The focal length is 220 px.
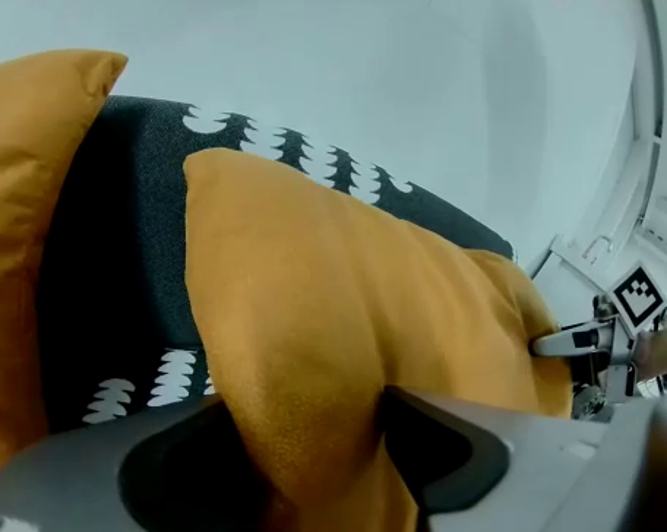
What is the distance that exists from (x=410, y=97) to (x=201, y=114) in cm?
30.5

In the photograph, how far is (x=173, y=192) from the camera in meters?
0.201

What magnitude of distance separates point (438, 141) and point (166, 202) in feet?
1.407

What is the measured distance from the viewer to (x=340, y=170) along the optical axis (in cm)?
27.5

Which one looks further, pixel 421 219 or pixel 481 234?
pixel 481 234

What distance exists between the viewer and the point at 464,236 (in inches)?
16.11

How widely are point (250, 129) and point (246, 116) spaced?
0.055 meters

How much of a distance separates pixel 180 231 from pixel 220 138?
0.112 meters

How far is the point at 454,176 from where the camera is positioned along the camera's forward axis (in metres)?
0.406

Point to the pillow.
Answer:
(329, 309)

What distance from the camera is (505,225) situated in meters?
0.542

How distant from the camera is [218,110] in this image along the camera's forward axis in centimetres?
21.9

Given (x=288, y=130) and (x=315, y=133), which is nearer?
(x=288, y=130)

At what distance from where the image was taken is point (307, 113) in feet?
0.921

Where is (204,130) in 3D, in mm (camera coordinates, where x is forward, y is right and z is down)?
(204, -139, -152)

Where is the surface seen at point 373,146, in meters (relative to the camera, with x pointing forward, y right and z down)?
(0.333, 0.064, -0.192)

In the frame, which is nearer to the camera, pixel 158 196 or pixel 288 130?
pixel 158 196

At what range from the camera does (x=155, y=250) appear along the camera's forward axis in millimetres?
208
